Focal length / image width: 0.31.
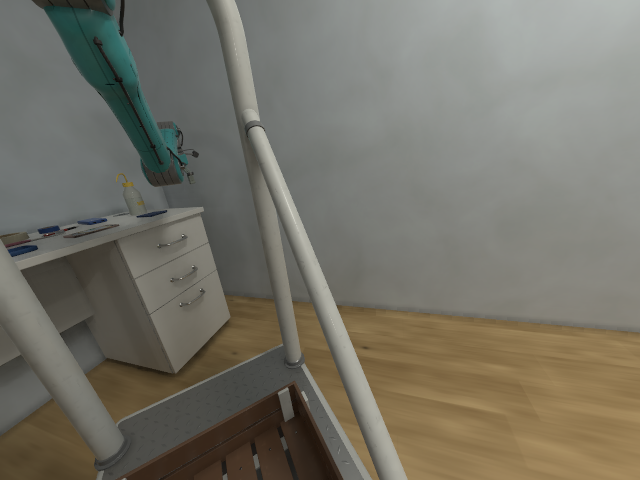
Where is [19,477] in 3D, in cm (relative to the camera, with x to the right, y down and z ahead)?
(-102.8, 81.3, 76.8)

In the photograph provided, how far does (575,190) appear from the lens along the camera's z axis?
927mm

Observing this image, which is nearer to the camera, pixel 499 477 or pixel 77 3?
pixel 77 3

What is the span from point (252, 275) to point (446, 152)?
1365mm

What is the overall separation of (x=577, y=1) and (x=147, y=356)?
2194 mm

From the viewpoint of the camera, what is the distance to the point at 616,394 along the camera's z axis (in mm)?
812

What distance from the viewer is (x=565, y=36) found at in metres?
0.79

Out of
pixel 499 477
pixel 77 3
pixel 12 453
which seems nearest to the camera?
pixel 77 3

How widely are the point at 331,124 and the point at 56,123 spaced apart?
130.0 cm

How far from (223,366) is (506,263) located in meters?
1.48

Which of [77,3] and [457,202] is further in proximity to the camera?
[457,202]

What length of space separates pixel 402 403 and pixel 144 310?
111.0 cm

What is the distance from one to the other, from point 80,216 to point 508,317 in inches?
89.67

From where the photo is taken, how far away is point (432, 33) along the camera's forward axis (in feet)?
2.89

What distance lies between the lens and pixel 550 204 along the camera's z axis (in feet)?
3.17

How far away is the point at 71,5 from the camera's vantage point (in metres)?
0.38

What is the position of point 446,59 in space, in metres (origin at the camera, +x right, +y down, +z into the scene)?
(0.506, -0.722, 0.897)

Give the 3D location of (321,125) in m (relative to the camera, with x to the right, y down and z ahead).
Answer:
(0.007, -0.569, 1.117)

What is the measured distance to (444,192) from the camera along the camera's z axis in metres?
1.07

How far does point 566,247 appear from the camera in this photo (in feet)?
3.30

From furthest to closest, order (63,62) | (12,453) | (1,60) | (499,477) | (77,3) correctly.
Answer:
(63,62) → (1,60) → (12,453) → (499,477) → (77,3)

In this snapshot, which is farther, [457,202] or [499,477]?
[457,202]

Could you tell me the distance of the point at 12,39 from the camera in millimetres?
936
